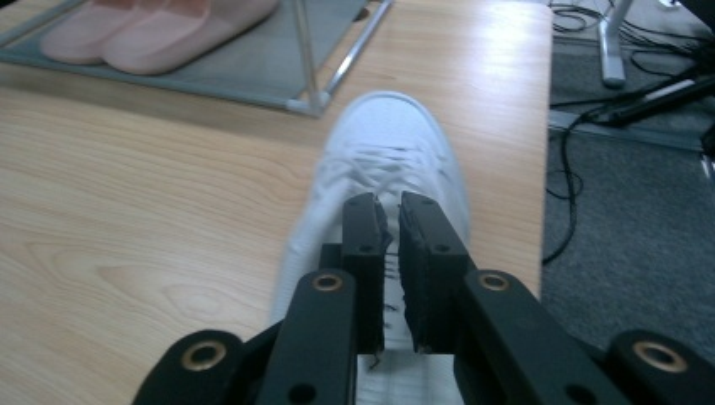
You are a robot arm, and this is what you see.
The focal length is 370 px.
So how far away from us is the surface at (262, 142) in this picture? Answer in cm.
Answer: Estimated at 33.4 cm.
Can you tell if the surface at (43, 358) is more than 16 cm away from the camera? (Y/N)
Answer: Y
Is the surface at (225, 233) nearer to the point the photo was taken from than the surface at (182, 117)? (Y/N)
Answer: Y
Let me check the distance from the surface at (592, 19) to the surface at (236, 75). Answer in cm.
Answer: About 183.1 cm.
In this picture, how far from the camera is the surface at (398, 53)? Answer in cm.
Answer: Looks like 41.4 cm.
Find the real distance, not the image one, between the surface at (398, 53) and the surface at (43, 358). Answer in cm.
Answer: 40.6 cm
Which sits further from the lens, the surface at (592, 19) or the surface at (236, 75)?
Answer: It would be the surface at (592, 19).
